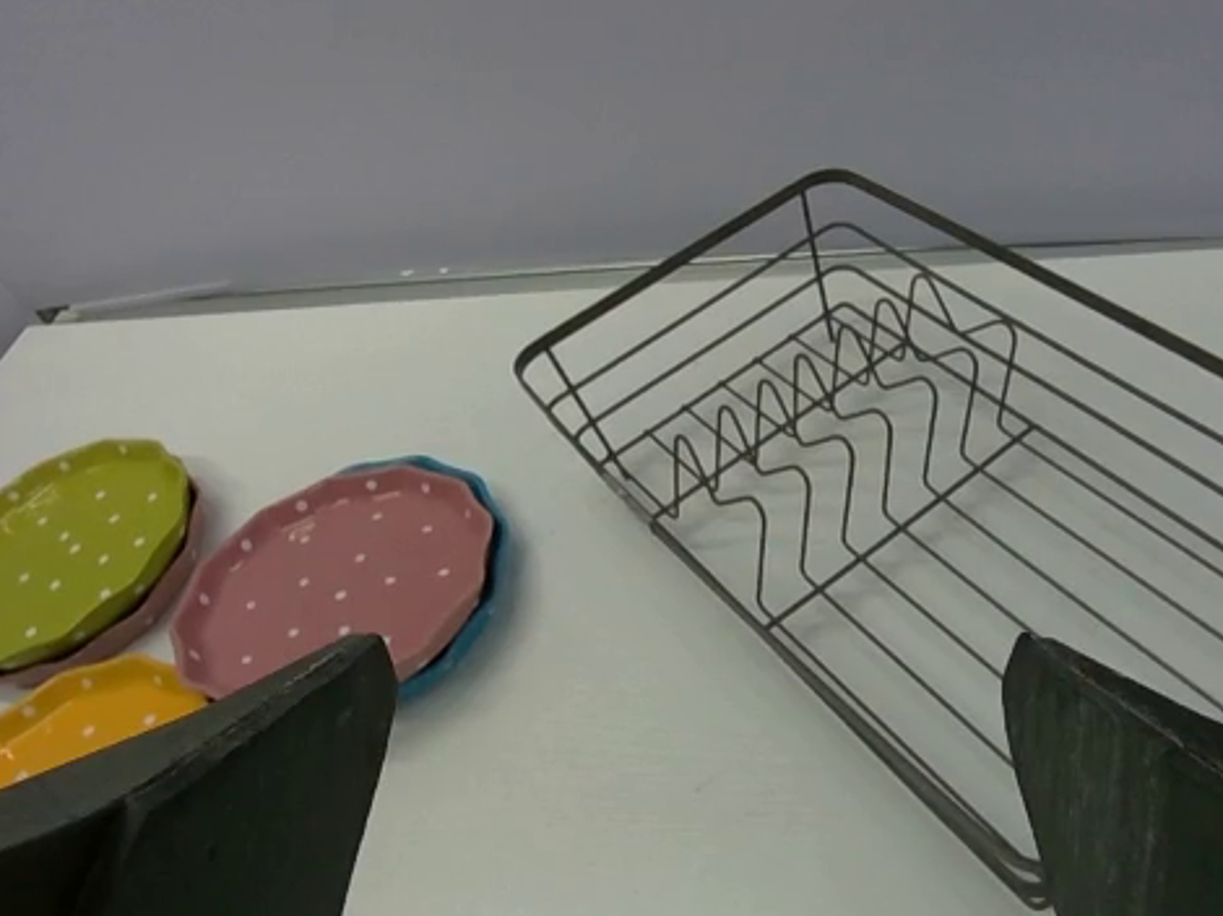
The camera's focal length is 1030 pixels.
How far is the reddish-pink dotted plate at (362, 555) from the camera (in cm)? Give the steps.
Physical size ≈ 18.7 cm
Edge pixels: (189, 591), (485, 566)
Size in the image = √((485 - 189)² + (591 - 566)²) = 297 px
Distance = focal length × physical size / size in the image = 1030 × 18.7 / 297 = 64.9 cm
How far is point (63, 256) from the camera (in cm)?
93.9
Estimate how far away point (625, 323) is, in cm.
76.7
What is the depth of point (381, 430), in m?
0.746
